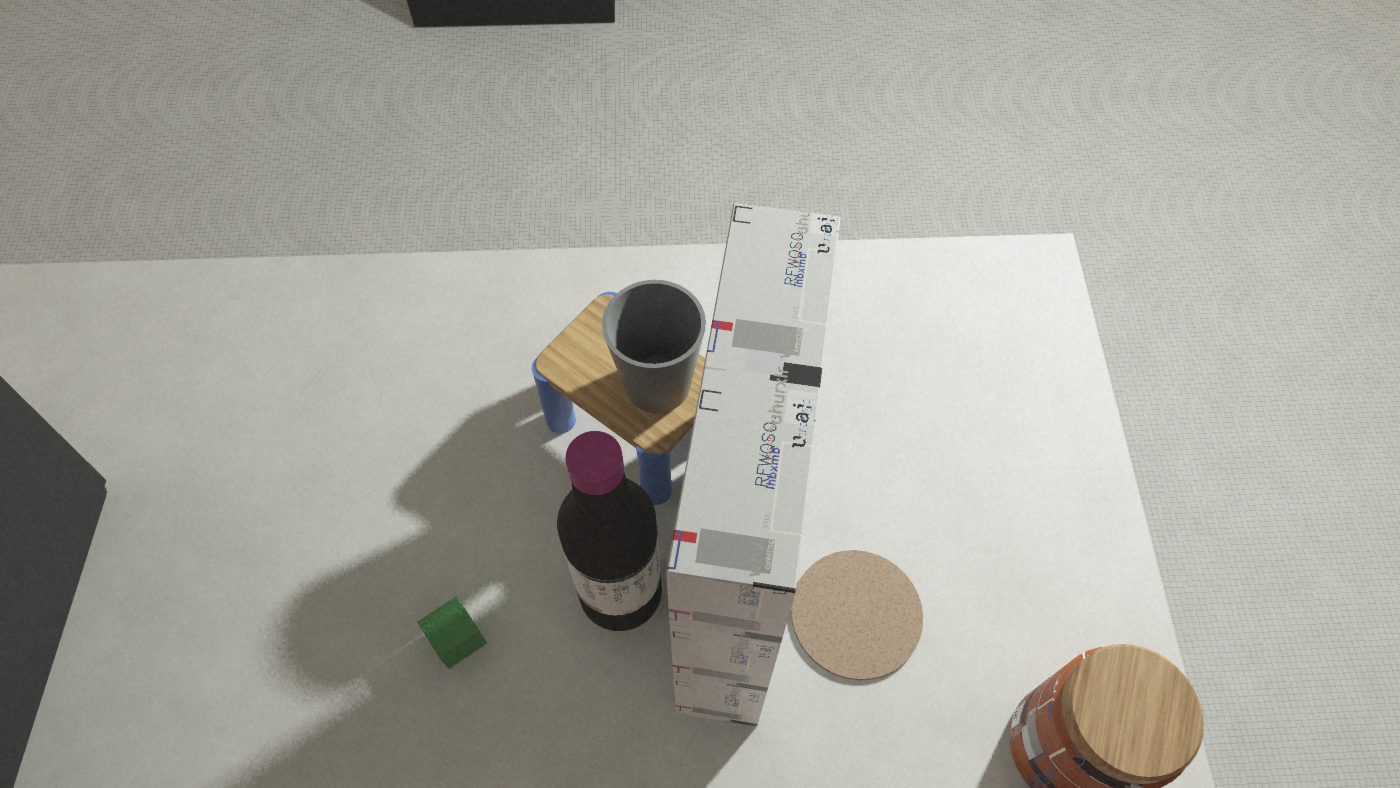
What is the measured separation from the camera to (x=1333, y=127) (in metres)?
1.904

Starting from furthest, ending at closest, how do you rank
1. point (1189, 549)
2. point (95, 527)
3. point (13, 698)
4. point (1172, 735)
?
1. point (1189, 549)
2. point (95, 527)
3. point (13, 698)
4. point (1172, 735)

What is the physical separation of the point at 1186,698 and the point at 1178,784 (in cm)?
13.2

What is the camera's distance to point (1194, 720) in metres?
0.596

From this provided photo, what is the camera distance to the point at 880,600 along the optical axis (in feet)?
2.457

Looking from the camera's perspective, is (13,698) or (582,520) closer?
(582,520)

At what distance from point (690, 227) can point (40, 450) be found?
3.995 feet

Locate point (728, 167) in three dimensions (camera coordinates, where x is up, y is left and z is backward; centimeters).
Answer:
(40.0, -5.0, -185.1)

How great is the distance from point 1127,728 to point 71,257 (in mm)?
1785

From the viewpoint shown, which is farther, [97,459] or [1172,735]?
[97,459]

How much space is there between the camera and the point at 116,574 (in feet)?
2.488

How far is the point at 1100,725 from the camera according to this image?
0.594 m

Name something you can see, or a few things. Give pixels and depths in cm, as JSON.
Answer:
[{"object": "cup", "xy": [655, 338], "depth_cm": 72.7}, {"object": "cube", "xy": [452, 632], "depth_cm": 70.9}]

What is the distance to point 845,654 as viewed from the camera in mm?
730

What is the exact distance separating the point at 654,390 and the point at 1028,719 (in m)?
0.317

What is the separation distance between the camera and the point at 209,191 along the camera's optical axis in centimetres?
181.8

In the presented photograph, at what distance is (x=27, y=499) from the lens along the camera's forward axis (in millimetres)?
680

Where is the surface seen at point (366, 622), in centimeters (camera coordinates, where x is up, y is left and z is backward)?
(-16.2, 23.7, -74.3)
